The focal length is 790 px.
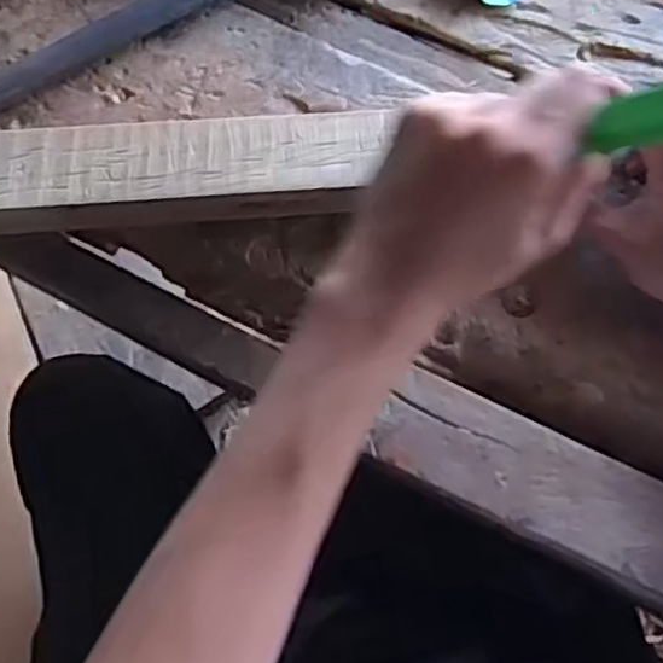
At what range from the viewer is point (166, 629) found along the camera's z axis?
1.133 feet

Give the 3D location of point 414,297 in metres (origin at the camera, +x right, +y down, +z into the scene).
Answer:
(0.037, -0.017, 0.344)

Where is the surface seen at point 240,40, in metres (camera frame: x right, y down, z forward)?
(-0.056, -0.182, 0.470)

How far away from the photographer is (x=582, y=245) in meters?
0.447

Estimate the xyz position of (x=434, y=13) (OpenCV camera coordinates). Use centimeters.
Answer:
(6.6, -20.2, 47.0)

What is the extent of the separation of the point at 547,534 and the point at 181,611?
0.180m

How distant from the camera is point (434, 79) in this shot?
46.8 cm

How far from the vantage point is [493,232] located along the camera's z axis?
0.331 meters

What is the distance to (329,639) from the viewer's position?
602mm

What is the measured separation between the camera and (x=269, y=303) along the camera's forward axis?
45.2 cm

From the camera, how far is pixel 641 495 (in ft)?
1.344

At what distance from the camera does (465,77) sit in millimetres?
466

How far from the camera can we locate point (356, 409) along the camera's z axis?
35.7 centimetres

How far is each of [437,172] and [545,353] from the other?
0.493 ft
